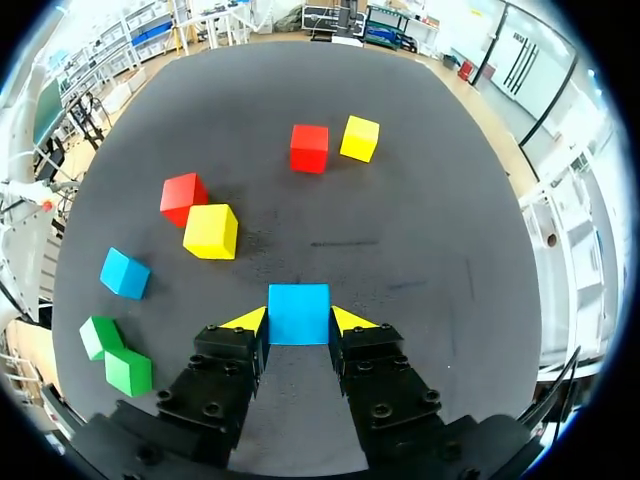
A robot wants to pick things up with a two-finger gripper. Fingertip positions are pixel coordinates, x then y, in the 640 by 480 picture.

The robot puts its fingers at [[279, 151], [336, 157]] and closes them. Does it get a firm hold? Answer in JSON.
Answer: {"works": true}

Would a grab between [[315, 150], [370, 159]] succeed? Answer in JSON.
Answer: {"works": false, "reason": "finger_hits_object"}

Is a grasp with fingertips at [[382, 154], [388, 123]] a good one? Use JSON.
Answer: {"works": false, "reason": "slips"}

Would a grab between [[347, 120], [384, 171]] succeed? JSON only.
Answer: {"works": true}

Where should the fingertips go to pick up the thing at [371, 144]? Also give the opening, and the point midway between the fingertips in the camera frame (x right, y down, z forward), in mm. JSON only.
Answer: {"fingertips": [[332, 137], [382, 152]], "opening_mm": 52, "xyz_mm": [52, -88, 193]}

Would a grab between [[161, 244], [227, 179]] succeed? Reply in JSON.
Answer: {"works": true}

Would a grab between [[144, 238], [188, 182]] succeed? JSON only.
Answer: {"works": false, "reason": "slips"}

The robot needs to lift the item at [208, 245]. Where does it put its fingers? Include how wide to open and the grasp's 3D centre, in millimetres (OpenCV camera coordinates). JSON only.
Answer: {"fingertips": [[164, 217], [246, 223]], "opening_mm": 78, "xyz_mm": [-83, -10, 154]}

